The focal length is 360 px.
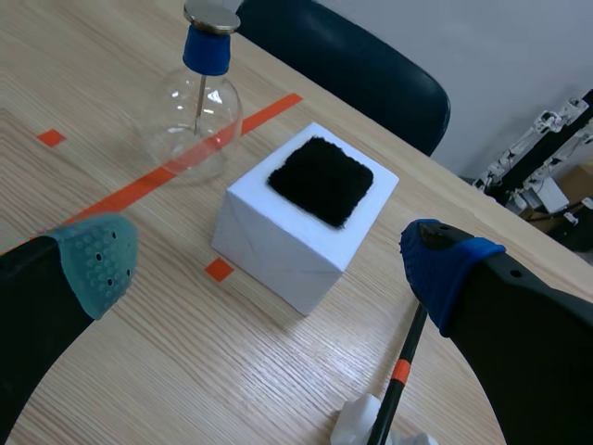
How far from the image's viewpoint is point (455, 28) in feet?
4.144

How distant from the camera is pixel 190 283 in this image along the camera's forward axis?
312 mm

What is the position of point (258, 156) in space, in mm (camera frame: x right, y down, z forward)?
(-54, -79, 448)

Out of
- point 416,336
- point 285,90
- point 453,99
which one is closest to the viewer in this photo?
point 416,336

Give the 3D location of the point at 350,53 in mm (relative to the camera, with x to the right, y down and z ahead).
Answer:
(85, -294, 633)

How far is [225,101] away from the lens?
1.135 ft

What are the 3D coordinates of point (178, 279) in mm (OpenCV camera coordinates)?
(-107, 51, 311)

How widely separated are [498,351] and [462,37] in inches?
58.27

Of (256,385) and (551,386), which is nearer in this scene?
(551,386)

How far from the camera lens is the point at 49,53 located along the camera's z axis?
431 mm

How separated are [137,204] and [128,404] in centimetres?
17.7

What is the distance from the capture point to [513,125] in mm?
1540

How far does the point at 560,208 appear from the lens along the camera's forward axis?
1722mm

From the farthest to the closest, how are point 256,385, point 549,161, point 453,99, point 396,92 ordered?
point 549,161 → point 453,99 → point 396,92 → point 256,385

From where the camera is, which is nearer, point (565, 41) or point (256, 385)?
point (256, 385)

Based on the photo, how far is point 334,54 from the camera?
63.7cm

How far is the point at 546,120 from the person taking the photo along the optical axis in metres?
1.485

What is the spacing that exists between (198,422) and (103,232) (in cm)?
20.6

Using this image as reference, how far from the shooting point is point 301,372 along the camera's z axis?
29.8 centimetres

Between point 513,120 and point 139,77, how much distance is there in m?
1.551

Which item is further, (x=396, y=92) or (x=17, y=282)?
(x=396, y=92)

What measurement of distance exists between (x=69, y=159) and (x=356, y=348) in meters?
0.327

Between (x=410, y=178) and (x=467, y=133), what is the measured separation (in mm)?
1229
